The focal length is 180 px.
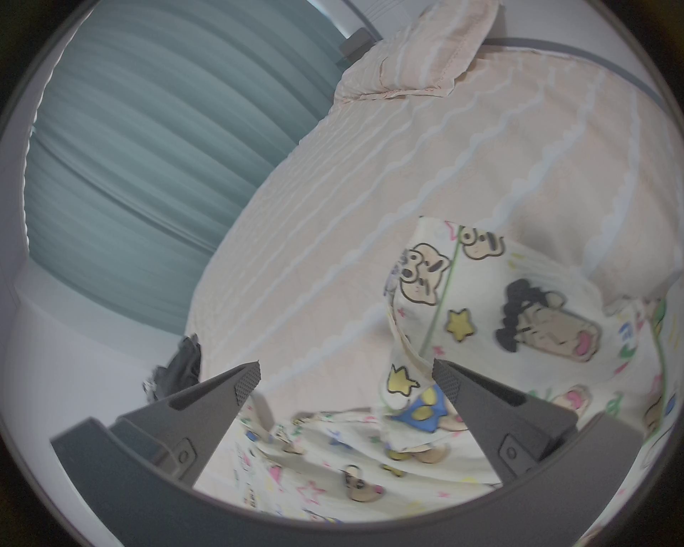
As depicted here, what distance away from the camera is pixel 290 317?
24.1 cm

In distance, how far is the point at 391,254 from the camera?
0.174 m

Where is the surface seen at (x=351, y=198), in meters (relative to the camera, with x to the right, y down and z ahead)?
(0.014, -0.110, 0.259)

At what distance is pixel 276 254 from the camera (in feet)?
1.162

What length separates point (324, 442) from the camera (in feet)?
0.398

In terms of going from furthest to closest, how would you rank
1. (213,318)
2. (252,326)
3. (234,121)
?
1. (234,121)
2. (213,318)
3. (252,326)

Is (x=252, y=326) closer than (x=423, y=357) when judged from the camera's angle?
No

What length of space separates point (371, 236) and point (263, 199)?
648mm

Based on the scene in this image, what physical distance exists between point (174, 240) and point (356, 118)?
1.559 metres

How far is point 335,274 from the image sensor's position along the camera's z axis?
0.216 meters

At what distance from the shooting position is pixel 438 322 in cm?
12.1

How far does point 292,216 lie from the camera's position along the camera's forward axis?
1.233 feet

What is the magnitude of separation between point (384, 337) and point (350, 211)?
17.4cm

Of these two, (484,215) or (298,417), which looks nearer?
(484,215)

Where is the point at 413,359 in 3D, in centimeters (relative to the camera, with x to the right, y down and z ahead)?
(4.9, 5.8, 11.4)

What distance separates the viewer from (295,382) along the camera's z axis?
18.8 cm

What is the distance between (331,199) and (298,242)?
3.65 inches

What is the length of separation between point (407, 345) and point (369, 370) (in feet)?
0.136

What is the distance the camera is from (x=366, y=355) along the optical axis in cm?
14.9

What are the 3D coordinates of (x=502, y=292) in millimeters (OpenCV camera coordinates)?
(105, 12, 96)

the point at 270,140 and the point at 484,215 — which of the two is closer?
the point at 484,215

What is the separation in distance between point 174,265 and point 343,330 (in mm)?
1856

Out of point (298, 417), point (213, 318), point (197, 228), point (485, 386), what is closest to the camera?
point (485, 386)
